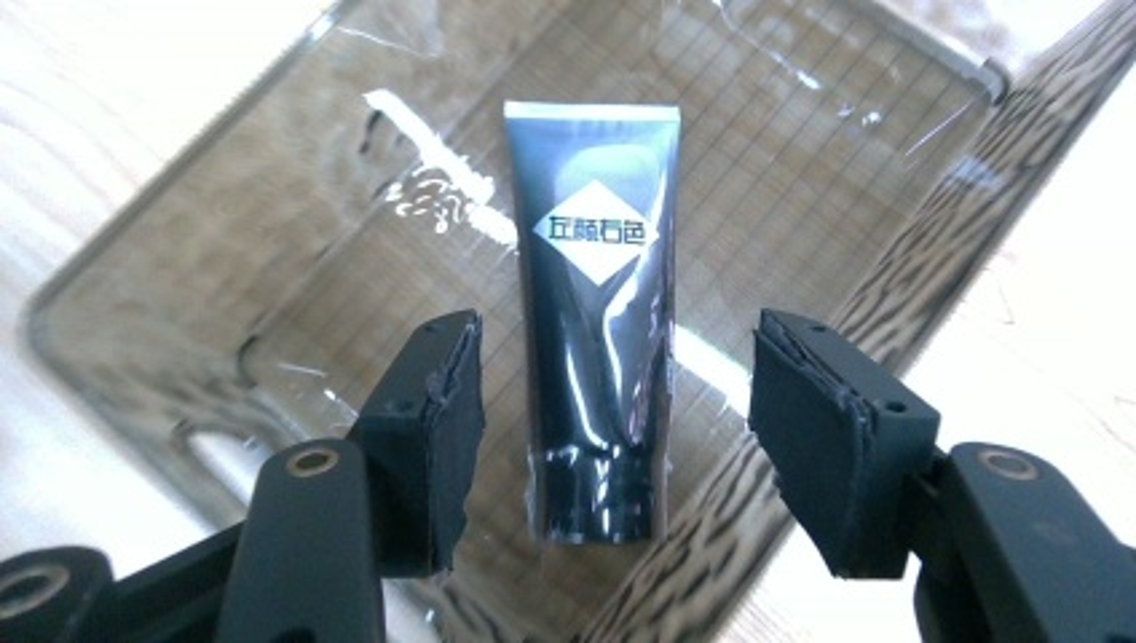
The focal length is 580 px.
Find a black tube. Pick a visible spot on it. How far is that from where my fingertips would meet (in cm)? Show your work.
Where the fingertips would meet: at (613, 355), depth ≈ 11.2 cm
Black tube: at (598, 309), depth ≈ 17.4 cm
Forward = object depth - fingertip depth = 17.4 - 11.2 = 6.2 cm
Right of the fingertips ≈ 0.1 cm
Down from the fingertips ≈ -1.0 cm
Total distance = √(forward² + right² + down²) = √(6.2² + 0.1² + (-1.0)²) = 6.3 cm
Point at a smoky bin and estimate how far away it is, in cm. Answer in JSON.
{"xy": [202, 253], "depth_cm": 15.6}
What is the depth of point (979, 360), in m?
0.193
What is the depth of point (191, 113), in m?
0.221
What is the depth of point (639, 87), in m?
0.214
